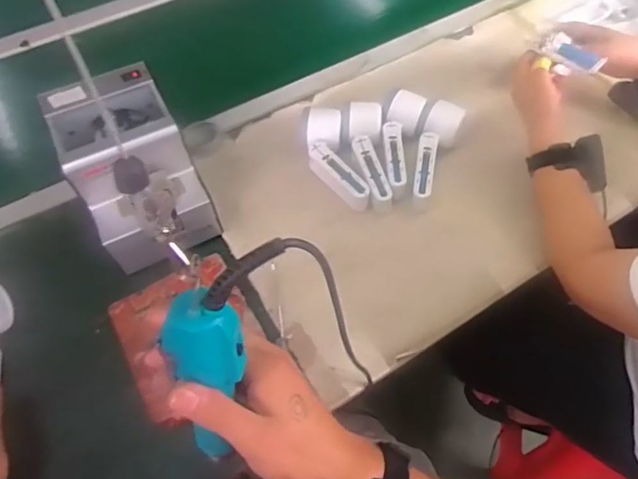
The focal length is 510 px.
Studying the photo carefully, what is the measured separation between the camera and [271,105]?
0.730 meters

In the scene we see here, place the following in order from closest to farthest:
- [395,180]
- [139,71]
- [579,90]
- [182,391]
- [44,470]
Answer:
[182,391] → [44,470] → [139,71] → [395,180] → [579,90]

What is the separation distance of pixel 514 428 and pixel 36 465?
84.6 cm

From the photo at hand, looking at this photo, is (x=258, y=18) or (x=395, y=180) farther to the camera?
(x=258, y=18)

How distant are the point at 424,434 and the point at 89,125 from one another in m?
0.910

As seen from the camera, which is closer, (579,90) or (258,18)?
(579,90)

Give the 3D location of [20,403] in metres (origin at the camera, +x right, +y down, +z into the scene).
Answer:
(-0.293, 0.161, 0.537)

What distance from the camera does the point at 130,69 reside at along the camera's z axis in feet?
1.921

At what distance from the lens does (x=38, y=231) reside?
0.654 m

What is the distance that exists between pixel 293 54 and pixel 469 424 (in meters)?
0.908

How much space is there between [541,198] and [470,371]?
58.3 cm

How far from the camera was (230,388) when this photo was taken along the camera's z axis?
0.352 meters

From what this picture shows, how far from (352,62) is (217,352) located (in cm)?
59.7

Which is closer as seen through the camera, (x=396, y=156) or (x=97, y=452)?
(x=97, y=452)

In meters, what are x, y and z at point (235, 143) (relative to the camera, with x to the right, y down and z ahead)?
(-0.111, -0.130, 0.698)

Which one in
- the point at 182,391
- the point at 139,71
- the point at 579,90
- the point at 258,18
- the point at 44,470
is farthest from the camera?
the point at 258,18

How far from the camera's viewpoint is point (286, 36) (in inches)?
43.53

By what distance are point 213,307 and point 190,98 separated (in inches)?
31.36

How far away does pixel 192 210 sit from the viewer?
0.582 metres

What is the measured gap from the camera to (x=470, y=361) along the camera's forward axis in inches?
42.35

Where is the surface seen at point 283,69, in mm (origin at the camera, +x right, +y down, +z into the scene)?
(-75, -375, 1125)

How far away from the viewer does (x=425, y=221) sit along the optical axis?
0.644 metres

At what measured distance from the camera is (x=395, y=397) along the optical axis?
1109 millimetres
